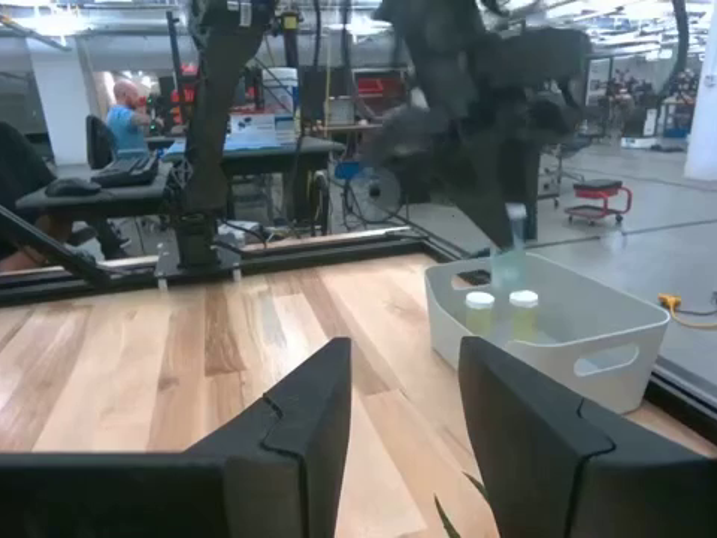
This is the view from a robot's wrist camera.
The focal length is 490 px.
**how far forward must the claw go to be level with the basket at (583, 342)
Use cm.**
21.1

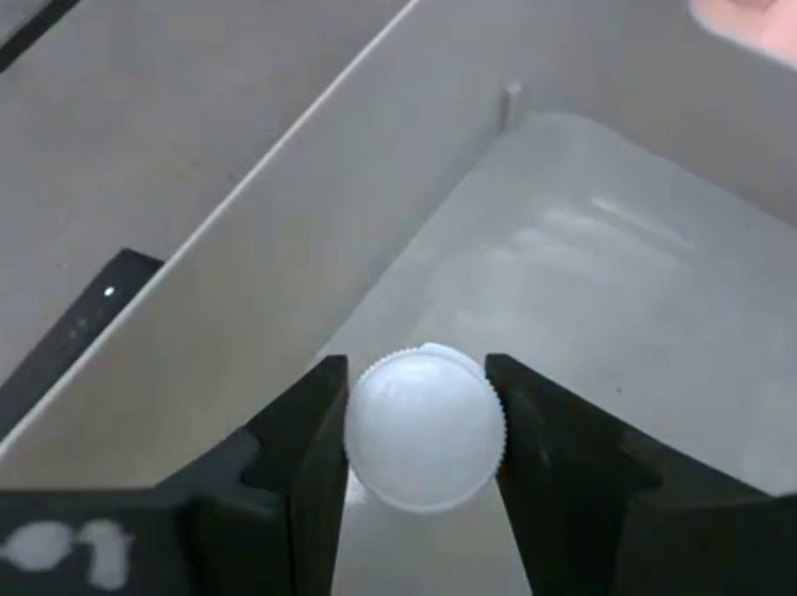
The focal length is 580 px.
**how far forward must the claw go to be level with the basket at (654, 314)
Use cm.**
5.5

